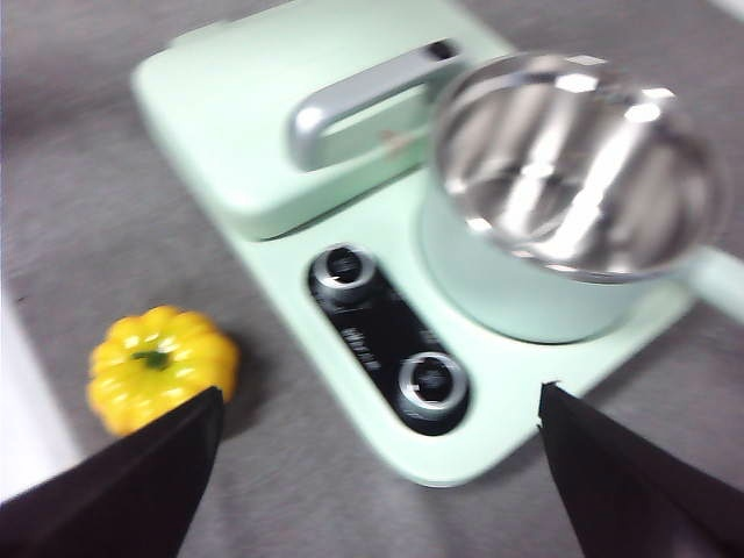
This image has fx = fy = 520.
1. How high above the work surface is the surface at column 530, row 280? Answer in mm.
120 mm
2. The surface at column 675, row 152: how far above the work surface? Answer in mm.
135 mm
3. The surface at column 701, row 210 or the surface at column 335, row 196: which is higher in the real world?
The surface at column 701, row 210
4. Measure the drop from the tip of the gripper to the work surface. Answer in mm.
224 mm
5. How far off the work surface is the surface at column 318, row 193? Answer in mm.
80 mm
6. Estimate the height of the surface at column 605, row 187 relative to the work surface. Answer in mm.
102 mm
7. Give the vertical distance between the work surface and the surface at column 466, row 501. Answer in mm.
0 mm
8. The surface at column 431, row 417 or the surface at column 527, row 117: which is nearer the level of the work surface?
The surface at column 431, row 417
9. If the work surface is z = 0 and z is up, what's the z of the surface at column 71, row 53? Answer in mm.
0 mm
